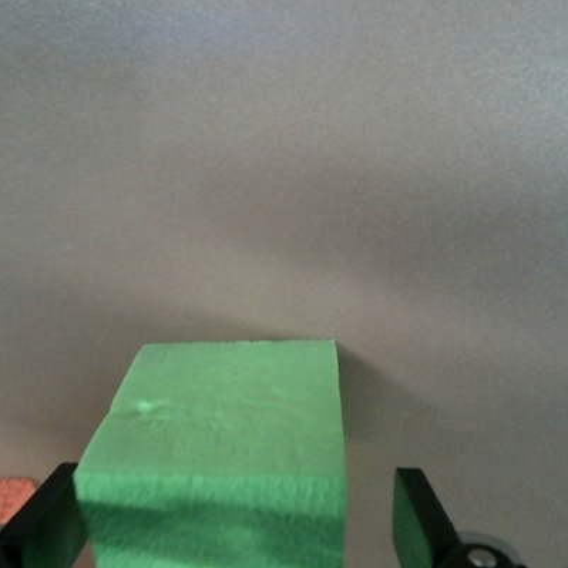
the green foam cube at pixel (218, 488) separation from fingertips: 2 inches
